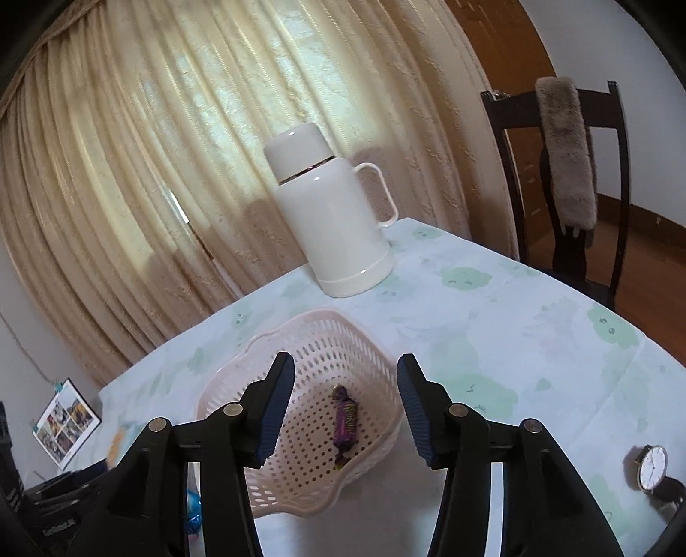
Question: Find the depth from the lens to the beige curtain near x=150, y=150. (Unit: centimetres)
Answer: 62.9 centimetres

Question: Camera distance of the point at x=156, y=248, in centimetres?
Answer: 74.4 centimetres

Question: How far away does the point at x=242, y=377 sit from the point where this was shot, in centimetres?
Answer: 23.7 centimetres

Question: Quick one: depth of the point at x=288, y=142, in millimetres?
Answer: 292 millimetres

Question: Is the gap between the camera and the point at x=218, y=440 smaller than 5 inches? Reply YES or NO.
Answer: YES

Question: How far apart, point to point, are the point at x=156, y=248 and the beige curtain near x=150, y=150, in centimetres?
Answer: 35.3 centimetres

